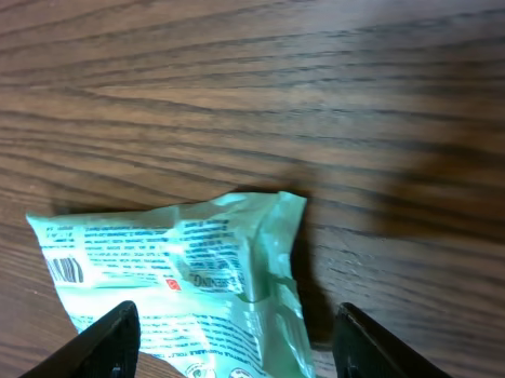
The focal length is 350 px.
[INFO] wrist-cam TCP alignment to the teal packet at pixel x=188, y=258: left: 0.015 m, then up: 0.004 m
[INFO] fingertip plane to the black barcode: 0.047 m
[INFO] the black barcode side-to-side offset from the jaws: left: 0.072 m
